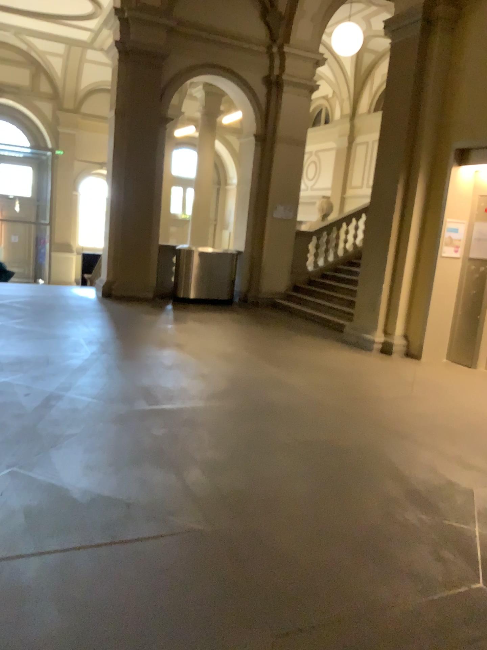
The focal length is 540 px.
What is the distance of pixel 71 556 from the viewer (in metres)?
2.29

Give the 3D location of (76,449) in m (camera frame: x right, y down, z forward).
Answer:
(-1.02, 0.77, 3.31)

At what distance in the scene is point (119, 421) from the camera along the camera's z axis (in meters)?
3.83

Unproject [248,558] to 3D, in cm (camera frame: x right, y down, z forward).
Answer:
(2, 103, 238)

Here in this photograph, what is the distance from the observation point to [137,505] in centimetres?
274

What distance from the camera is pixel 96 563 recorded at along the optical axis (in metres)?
2.25

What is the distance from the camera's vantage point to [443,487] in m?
3.28

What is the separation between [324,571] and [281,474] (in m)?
0.91

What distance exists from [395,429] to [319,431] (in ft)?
2.18

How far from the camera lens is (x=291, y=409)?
4.47 meters

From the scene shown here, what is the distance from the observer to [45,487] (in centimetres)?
282

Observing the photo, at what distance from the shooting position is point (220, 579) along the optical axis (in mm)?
2229

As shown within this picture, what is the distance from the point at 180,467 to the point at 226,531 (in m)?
0.71

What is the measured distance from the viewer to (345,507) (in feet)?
9.58

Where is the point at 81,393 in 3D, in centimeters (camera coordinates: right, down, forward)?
(-130, 56, 432)

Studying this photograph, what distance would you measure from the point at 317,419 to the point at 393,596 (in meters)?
2.08
